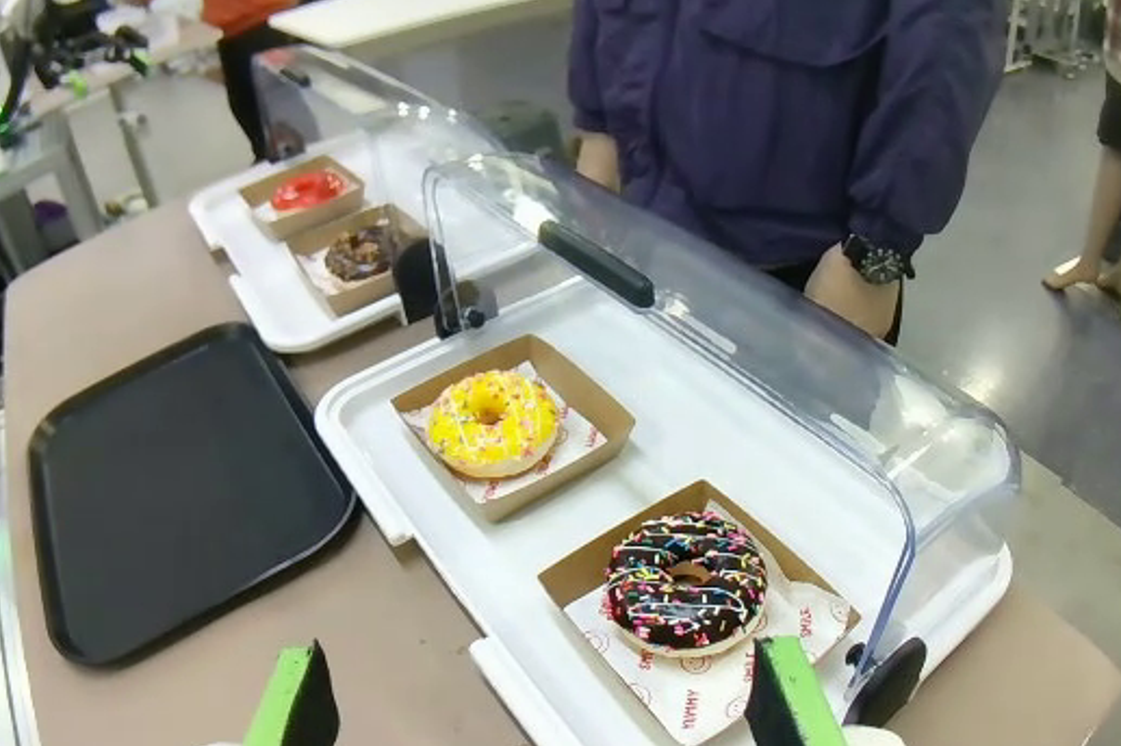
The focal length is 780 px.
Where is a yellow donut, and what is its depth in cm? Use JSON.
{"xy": [495, 421], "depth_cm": 55.9}
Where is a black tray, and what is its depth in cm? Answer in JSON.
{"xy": [187, 482], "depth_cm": 57.7}
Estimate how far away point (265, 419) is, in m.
0.63
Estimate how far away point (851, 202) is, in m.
0.70
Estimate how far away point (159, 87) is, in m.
3.73
